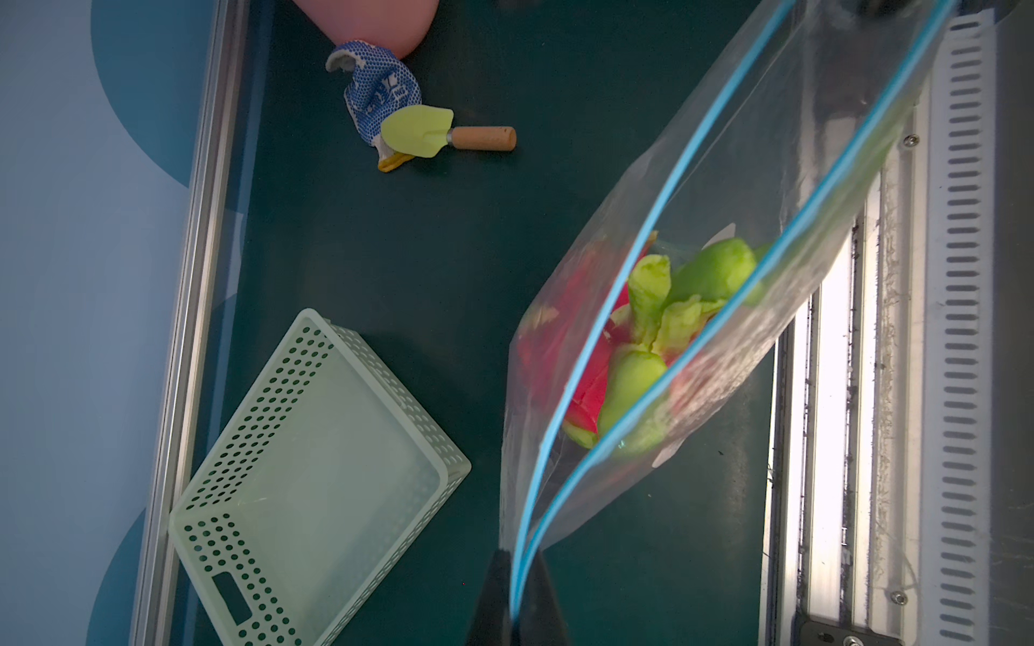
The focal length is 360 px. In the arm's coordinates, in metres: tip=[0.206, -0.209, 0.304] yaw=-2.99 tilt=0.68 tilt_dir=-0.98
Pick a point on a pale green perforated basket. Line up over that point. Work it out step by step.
Pale green perforated basket: at (332, 467)
Spot straight below the gripper: (606, 437)
Gap right in the picture ≈ -0.341 m
Gap up in the picture ≈ -0.041 m
Picture right, in the arm's axes = (cos(yaw), sin(yaw)) = (cos(-2.99), sin(-2.99)) = (-0.989, -0.151)
Picture up, in the arm's axes = (-sin(yaw), cos(yaw)) = (0.151, -0.989)
Move = gap right * picture right + gap up * picture up = -0.341 * (-0.989, -0.151) + (-0.041) * (0.151, -0.989) = (0.331, 0.092) m
New position = tip + move = (0.206, -0.209) + (0.331, 0.092) = (0.537, -0.117) m
Length of the move = sqrt(0.331^2 + 0.092^2) = 0.344 m
Already lined up (within 0.02 m)? 0.344 >= 0.02, so no
